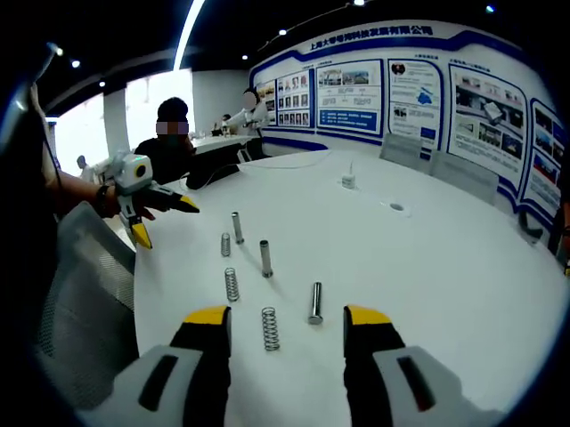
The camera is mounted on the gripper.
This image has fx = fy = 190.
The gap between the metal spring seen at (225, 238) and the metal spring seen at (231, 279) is 4.1 cm.
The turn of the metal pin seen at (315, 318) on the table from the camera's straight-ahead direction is 8°.
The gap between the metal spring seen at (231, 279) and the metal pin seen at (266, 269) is 3.7 cm.
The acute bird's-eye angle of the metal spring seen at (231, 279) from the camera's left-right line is 75°.
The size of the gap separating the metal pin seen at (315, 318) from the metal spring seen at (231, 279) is 9.4 cm.
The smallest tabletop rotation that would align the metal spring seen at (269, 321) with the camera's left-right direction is 81°.
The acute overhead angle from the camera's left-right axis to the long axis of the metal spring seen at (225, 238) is 76°.
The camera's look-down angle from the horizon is 29°.
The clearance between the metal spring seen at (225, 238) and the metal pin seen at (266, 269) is 7.5 cm.
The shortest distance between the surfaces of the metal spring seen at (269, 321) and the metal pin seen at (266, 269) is 5.4 cm.
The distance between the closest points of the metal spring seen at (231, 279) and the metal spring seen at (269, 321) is 3.8 cm.
